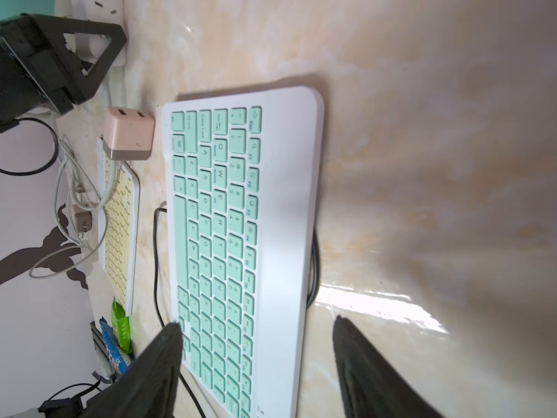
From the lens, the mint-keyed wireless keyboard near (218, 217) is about 0.179 metres away.
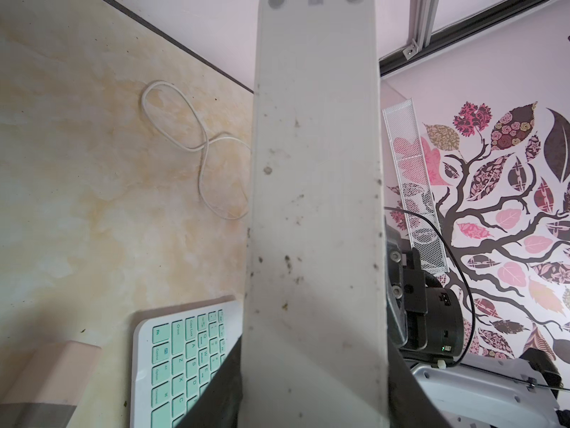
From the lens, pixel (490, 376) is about 0.248 metres away.
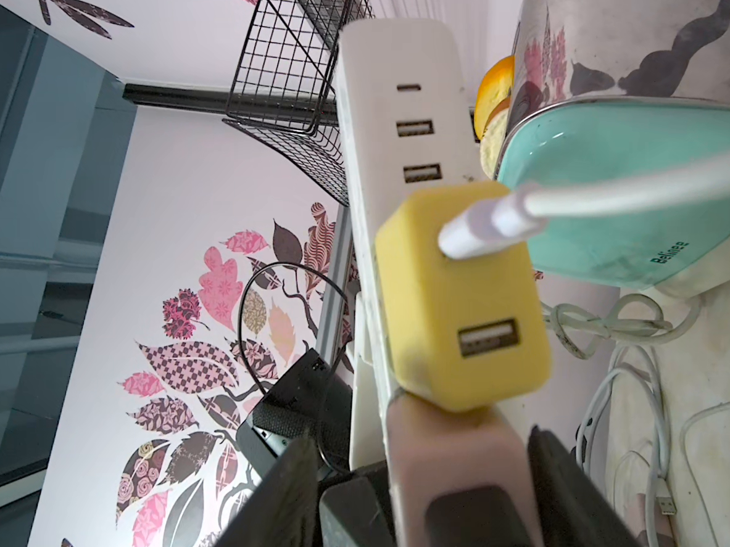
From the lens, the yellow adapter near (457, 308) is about 0.078 metres away.
